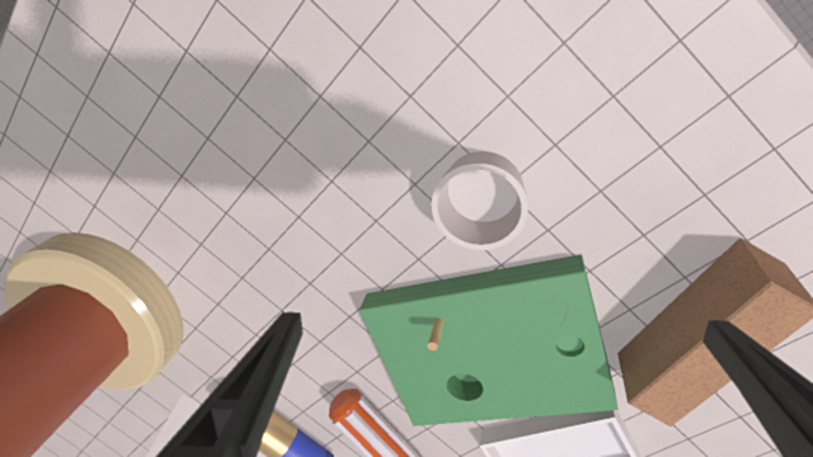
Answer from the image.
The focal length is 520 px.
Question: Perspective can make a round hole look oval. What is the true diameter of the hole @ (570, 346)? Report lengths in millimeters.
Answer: around 11 mm

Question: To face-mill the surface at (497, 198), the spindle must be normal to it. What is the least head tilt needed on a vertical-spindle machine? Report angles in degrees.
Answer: around 0°

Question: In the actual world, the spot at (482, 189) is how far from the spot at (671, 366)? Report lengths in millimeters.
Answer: around 94 mm

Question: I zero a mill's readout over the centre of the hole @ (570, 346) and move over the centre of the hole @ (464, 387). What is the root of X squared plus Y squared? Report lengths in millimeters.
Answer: around 53 mm

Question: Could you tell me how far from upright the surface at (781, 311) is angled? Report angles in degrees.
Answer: around 90°

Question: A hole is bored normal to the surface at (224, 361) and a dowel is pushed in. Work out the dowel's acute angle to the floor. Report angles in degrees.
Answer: around 90°

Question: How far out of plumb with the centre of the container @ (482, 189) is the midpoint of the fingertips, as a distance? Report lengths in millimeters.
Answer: around 16 mm

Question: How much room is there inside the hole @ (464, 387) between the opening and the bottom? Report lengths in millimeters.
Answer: around 12 mm

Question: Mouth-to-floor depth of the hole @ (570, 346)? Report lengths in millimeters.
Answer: around 4 mm

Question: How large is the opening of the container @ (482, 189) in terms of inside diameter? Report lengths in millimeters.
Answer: around 30 mm

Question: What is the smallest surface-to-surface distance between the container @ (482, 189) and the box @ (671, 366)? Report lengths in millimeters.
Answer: around 71 mm

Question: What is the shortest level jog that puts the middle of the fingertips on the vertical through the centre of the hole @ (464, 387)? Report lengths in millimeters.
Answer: around 106 mm

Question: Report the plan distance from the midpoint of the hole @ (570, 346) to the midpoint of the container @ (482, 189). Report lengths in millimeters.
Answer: around 73 mm

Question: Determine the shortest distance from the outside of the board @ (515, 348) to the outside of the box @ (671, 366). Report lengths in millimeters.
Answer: around 5 mm

